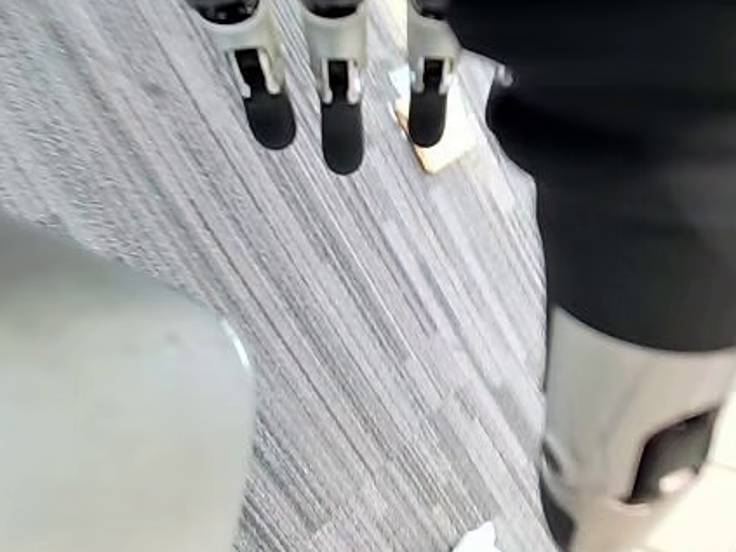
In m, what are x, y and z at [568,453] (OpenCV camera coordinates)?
(0.032, 0.028, 0.083)

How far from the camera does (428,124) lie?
172mm

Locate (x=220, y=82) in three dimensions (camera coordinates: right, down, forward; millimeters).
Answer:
(-172, -226, 612)

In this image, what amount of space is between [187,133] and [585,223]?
59.7 cm

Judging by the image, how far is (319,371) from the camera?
0.664 m

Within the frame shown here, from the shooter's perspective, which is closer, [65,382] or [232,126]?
[65,382]

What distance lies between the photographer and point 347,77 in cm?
15.8

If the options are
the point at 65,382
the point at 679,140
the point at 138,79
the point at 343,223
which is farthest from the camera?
the point at 343,223

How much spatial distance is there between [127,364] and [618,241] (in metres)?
0.118

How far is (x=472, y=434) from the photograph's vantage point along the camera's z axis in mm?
785

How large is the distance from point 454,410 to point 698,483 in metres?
0.421

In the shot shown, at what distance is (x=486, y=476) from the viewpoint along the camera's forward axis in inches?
31.18

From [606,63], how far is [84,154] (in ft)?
1.926

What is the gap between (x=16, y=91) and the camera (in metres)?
0.512

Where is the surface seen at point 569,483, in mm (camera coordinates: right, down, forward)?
(33, 34, 86)

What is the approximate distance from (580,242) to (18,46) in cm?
61.8

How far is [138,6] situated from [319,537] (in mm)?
641

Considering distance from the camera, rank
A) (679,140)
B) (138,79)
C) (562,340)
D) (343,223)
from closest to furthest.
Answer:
(679,140)
(562,340)
(138,79)
(343,223)

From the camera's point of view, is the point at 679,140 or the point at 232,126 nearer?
the point at 679,140

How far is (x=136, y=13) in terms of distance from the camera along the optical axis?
0.568m

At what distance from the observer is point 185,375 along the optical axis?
14.4cm

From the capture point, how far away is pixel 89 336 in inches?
5.14

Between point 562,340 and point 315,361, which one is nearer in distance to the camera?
point 562,340
